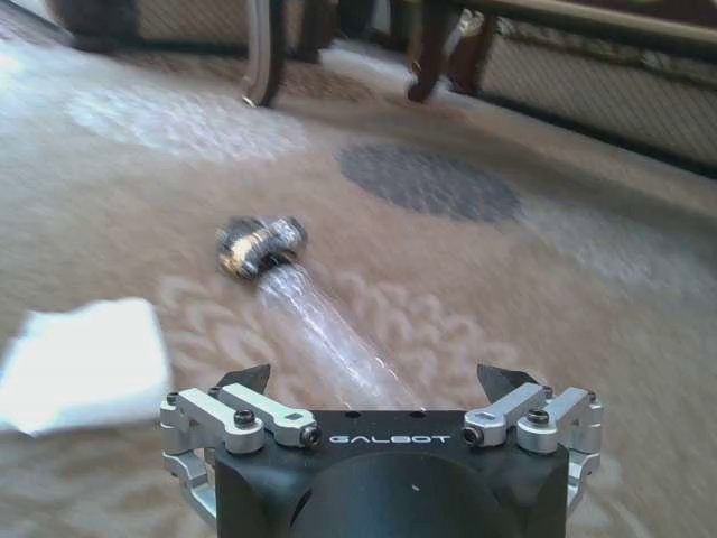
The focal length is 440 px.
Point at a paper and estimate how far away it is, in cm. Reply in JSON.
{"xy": [84, 359], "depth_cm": 32.2}
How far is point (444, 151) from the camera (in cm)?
104.0
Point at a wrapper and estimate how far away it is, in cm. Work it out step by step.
Position in the image: (260, 246)
Endpoints: (217, 247), (303, 247)
Span in pixels = 303 - 217 = 86 px
Actual span ≈ 9.4 cm
Depth = focal length · actual span / span in pixels = 440 · 9.4 / 86 = 48.1 cm
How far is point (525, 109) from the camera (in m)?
1.758
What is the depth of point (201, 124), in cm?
84.8
